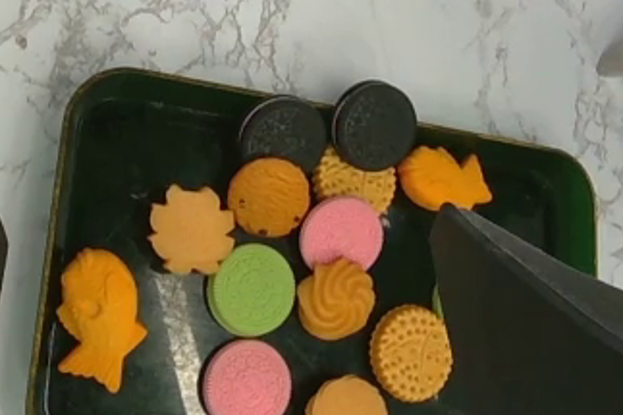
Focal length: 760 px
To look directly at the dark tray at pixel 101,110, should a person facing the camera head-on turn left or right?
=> right
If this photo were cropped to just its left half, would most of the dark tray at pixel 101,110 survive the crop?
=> yes
